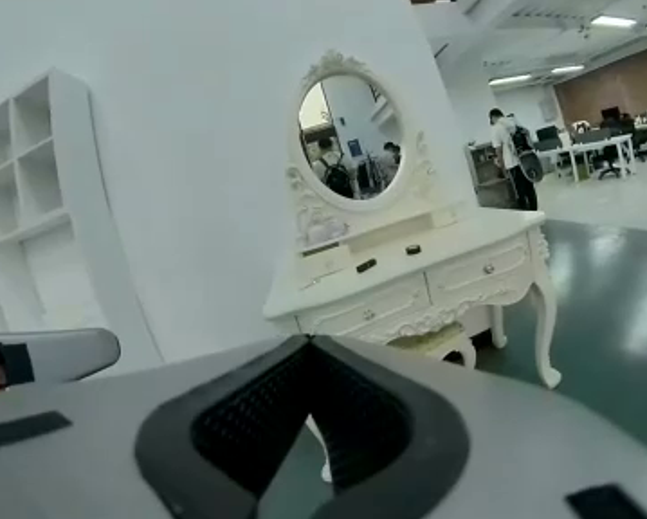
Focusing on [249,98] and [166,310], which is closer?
[249,98]

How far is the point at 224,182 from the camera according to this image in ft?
3.474

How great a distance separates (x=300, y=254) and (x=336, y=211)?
24.0 centimetres

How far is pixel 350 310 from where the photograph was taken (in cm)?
79.4

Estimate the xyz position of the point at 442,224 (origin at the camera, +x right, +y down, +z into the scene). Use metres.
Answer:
(0.479, -0.129, 1.042)

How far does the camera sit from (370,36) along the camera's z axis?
0.956 metres

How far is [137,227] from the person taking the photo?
42.00 inches

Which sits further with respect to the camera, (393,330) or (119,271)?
(119,271)

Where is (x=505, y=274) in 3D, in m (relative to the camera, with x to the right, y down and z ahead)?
(0.586, 0.069, 0.805)

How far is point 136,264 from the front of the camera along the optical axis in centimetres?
110.5

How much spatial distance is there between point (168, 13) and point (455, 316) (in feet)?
5.682

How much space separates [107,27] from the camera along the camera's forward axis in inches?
31.21

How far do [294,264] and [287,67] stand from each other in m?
0.853

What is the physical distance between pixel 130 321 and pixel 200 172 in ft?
2.417

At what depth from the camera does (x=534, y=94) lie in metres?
3.835

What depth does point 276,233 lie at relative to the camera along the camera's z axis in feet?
3.737

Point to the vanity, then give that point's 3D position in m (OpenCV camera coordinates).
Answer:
[417,280], at (0.280, 0.067, 0.807)
